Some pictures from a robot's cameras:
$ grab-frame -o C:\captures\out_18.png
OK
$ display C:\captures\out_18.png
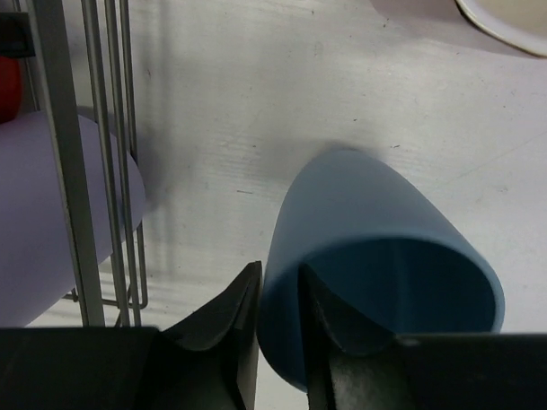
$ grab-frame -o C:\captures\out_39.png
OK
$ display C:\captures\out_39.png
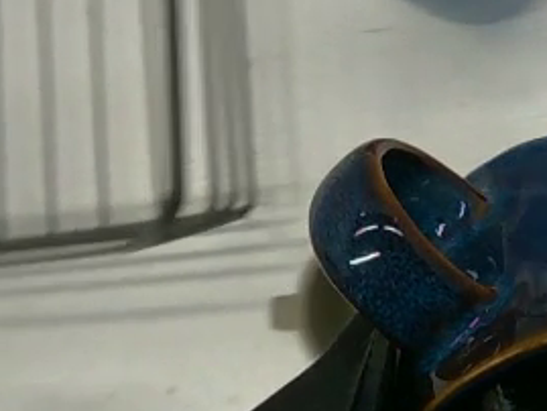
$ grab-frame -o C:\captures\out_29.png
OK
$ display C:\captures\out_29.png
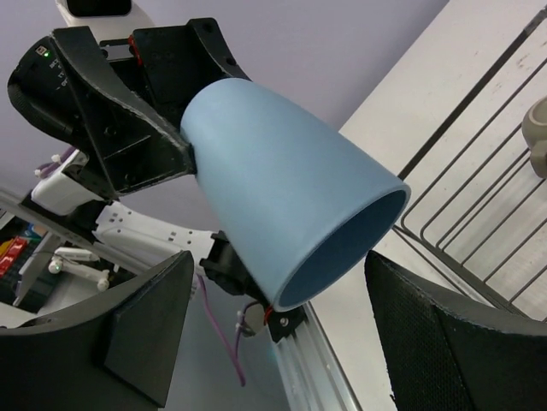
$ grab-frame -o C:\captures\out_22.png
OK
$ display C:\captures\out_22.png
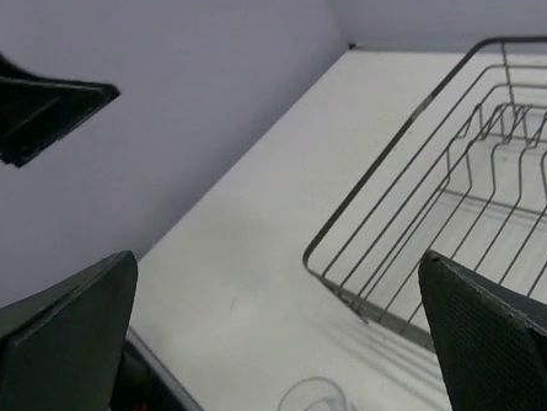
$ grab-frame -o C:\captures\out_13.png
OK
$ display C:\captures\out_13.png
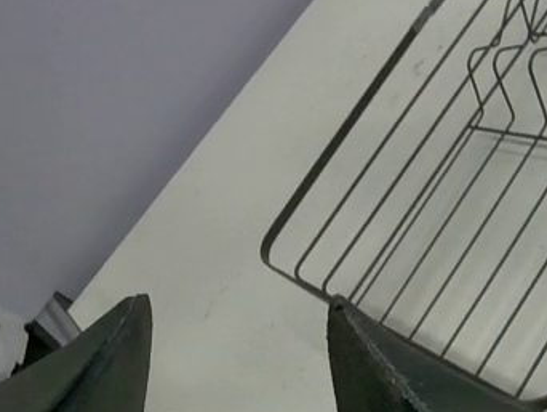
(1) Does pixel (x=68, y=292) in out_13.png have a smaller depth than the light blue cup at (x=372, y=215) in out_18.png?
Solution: No
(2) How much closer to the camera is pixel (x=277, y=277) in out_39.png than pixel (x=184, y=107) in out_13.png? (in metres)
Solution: 0.544 m
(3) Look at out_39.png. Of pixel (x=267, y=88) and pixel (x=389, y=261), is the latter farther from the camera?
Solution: No
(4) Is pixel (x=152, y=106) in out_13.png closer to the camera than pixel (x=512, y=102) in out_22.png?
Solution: No
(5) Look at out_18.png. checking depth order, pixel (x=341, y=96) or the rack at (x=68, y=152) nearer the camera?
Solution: The rack at (x=68, y=152)
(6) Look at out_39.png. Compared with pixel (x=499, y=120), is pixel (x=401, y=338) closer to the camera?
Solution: Yes
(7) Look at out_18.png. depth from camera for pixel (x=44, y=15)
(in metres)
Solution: 0.074 m
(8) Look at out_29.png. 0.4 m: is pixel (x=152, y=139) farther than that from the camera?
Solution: No
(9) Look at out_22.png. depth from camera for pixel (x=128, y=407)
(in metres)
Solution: 0.601 m
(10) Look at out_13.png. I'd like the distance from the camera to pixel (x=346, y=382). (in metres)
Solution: 0.120 m
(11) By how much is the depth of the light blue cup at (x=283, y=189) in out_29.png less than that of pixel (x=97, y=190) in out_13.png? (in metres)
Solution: 0.751 m
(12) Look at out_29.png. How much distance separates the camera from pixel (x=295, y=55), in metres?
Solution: 0.705 m
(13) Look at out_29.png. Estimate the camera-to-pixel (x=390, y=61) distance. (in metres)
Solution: 0.756 m
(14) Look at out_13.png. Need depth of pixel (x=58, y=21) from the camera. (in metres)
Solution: 0.791 m
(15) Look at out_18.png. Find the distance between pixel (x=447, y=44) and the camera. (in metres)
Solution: 0.168 m
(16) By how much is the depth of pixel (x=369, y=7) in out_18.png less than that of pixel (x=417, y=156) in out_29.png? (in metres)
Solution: 0.192 m
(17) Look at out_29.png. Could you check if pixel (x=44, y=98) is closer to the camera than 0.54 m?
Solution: Yes
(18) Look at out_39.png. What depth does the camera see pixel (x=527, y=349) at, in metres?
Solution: 0.091 m
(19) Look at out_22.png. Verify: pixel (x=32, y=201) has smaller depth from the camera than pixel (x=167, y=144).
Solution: Yes
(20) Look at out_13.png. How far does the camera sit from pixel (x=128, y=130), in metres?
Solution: 0.877 m
